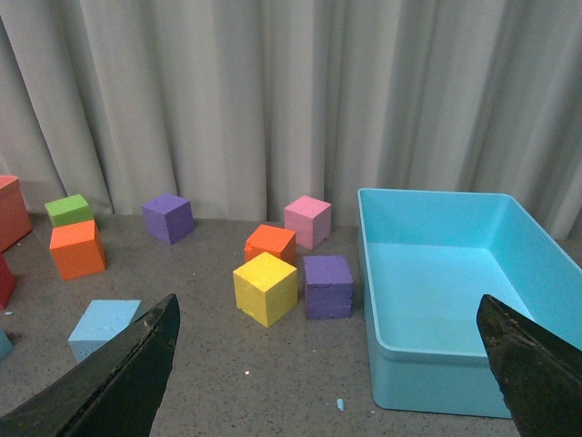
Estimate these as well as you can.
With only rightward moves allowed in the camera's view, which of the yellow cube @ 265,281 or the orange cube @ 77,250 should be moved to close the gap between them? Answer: the orange cube
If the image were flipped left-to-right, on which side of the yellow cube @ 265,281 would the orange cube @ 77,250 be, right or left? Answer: right
